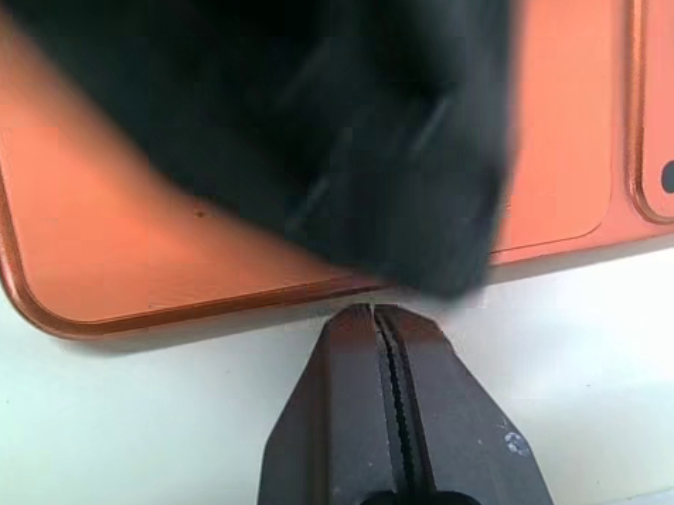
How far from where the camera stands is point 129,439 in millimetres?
96

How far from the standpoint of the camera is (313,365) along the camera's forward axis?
7.5 cm

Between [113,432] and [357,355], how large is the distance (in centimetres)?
5.0

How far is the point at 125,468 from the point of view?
0.095 m

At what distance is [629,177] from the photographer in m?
0.119

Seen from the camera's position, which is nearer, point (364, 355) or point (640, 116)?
point (364, 355)

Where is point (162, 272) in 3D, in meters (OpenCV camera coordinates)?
(-0.028, 0.003, 0.090)

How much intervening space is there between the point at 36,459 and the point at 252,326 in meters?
0.044

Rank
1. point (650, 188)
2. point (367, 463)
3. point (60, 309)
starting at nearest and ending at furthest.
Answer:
point (367, 463) → point (60, 309) → point (650, 188)

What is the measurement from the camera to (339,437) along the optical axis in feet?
0.203

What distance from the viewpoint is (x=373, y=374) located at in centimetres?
7.2

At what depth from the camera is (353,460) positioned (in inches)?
2.34

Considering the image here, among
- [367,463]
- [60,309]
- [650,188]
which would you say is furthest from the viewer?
[650,188]

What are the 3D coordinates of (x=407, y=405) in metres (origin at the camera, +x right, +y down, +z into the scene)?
(0.009, 0.019, 0.068)

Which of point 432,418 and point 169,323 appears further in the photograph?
point 169,323

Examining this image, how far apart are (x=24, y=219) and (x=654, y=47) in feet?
0.405

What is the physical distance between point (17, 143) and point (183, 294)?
33 millimetres

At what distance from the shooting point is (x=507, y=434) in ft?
0.214

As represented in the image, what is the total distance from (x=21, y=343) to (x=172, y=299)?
0.028 m

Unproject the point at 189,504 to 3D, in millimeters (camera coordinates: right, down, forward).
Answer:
(-27, 45, 97)

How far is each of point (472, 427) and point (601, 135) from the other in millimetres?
80

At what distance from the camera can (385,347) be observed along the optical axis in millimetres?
80

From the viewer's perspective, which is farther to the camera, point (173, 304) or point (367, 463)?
point (173, 304)
